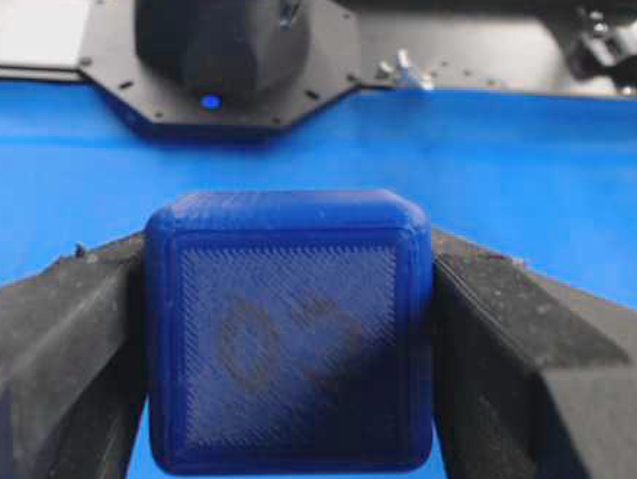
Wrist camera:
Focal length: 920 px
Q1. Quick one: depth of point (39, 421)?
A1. The estimated depth of point (39, 421) from the camera is 10.7 cm.

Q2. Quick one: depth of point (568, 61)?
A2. The estimated depth of point (568, 61) from the camera is 73.5 cm.

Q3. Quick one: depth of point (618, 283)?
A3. The estimated depth of point (618, 283) from the camera is 57.6 cm.

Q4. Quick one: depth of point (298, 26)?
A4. The estimated depth of point (298, 26) from the camera is 62.7 cm.

